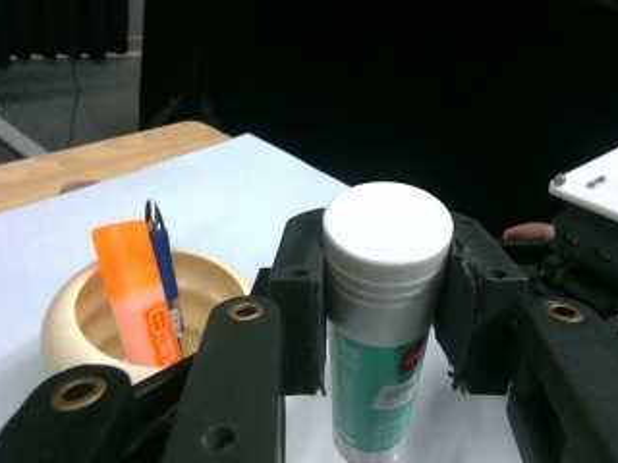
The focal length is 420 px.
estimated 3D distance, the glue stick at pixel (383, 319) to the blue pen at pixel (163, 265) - 165 mm
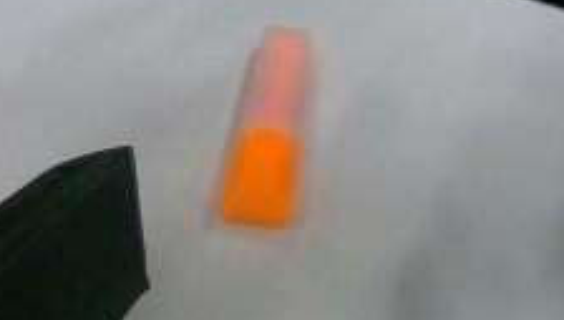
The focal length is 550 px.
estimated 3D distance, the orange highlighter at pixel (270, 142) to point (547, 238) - 117 mm
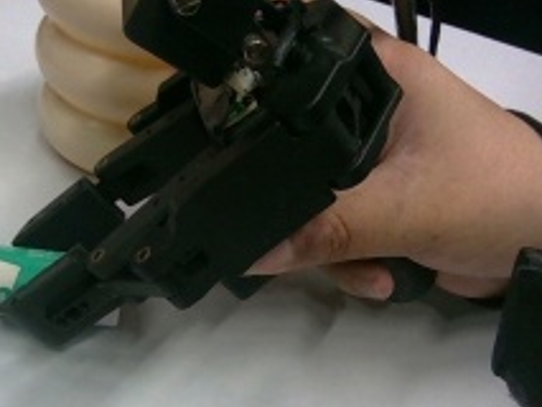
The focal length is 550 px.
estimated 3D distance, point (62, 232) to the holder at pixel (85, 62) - 78 mm
